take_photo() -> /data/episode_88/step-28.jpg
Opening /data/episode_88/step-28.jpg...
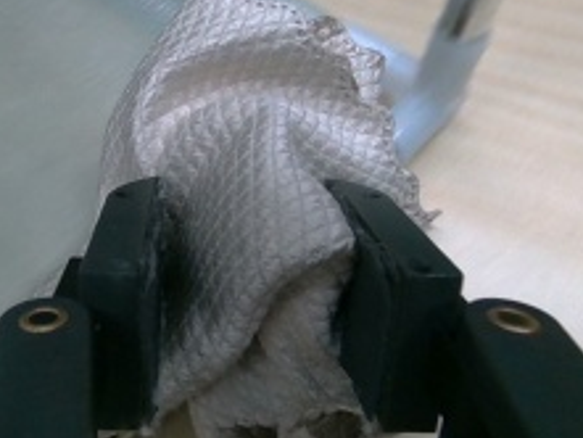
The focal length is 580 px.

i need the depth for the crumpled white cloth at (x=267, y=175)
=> About 8.8 cm.
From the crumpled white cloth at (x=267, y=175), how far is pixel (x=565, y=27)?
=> About 12.3 cm.
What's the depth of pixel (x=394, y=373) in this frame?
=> About 7.7 cm.
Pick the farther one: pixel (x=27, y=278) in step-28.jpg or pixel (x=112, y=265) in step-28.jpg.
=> Pixel (x=27, y=278) in step-28.jpg.
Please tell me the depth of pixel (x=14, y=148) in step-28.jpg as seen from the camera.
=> About 13.5 cm.
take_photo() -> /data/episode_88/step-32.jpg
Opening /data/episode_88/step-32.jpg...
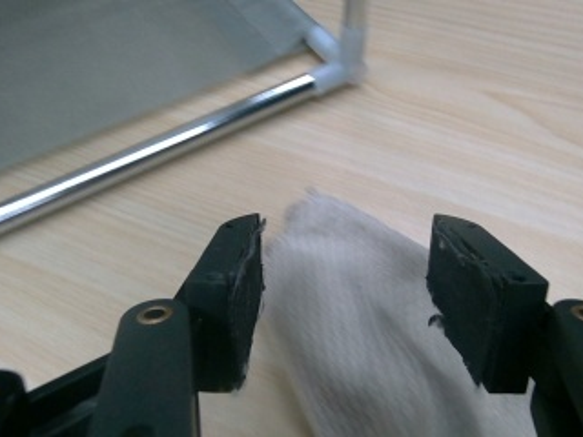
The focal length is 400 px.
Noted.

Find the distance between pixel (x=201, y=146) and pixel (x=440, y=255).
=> About 11.8 cm.
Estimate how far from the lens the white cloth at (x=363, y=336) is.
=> About 9.5 cm.
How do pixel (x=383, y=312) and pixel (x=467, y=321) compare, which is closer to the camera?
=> Pixel (x=467, y=321).
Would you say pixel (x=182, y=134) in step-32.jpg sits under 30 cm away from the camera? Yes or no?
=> Yes.
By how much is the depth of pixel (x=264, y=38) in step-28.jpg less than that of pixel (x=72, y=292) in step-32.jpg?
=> 3.7 cm.
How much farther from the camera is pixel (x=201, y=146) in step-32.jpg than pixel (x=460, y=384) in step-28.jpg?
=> 9.9 cm.
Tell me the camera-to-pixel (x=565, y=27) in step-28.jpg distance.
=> About 17.0 cm.
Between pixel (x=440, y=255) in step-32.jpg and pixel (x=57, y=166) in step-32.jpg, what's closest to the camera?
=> Pixel (x=440, y=255) in step-32.jpg.
